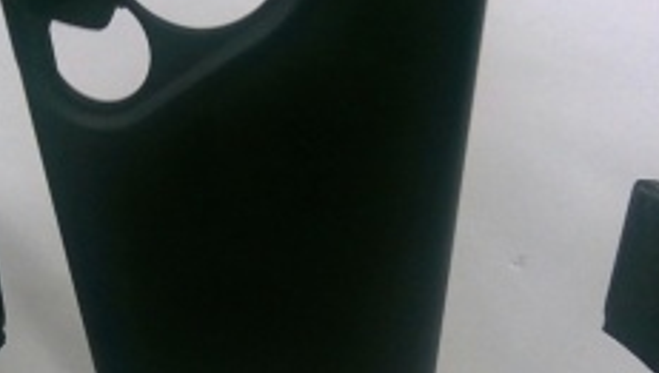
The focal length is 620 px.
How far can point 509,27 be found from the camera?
0.29 metres

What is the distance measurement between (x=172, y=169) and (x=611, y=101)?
0.20 metres

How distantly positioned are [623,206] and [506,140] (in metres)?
0.05

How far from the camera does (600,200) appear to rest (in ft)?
0.75

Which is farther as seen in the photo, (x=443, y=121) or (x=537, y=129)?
(x=537, y=129)

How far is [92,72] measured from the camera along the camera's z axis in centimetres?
32.1

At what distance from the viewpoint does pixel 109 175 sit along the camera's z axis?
10.9cm

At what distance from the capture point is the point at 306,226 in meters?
0.11

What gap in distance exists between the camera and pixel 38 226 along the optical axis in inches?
10.25

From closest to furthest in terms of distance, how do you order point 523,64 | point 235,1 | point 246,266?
point 246,266
point 523,64
point 235,1

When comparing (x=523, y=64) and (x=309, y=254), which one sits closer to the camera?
(x=309, y=254)

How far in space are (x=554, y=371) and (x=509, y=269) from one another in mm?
37

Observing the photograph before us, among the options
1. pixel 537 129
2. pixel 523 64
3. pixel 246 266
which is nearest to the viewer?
pixel 246 266

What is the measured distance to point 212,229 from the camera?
11.3cm

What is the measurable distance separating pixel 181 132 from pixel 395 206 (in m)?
0.04

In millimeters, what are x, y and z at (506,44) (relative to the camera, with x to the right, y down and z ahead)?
(76, -62, 285)

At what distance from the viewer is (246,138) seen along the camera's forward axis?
0.10 m

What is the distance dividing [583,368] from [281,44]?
0.15 m

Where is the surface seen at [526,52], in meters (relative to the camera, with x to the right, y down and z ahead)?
(0.083, -0.057, 0.280)

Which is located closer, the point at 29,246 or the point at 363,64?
the point at 363,64

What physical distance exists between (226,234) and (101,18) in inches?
1.73

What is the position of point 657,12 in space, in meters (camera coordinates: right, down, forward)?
(0.137, -0.073, 0.282)

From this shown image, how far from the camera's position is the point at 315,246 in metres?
0.11
